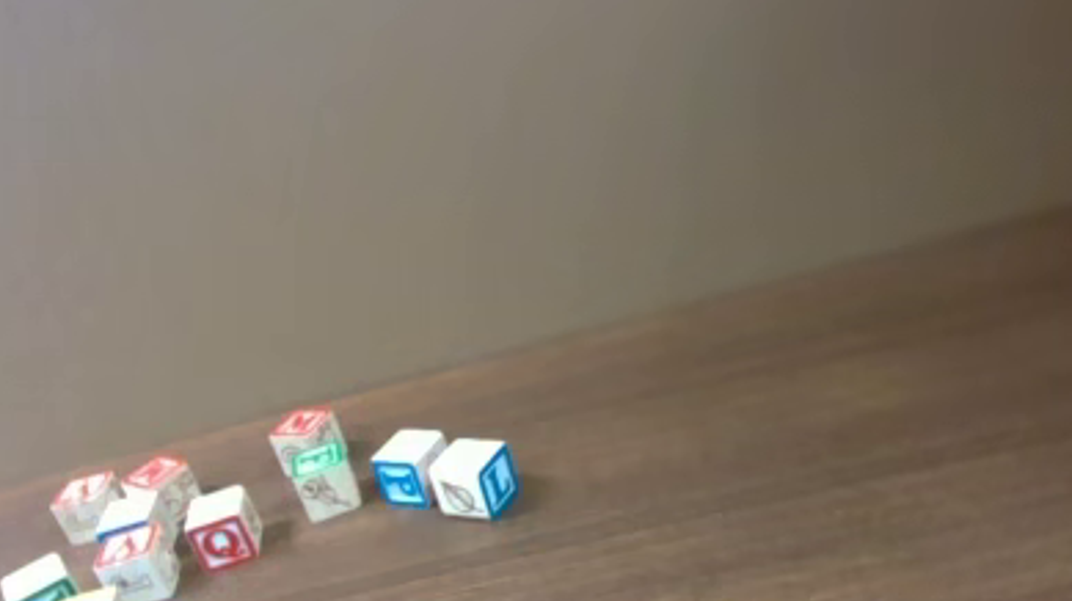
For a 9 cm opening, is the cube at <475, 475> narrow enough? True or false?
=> True
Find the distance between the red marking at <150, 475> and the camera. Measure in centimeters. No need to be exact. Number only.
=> 53
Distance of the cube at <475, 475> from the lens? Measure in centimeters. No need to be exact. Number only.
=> 45
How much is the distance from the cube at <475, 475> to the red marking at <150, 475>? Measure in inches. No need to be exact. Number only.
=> 8
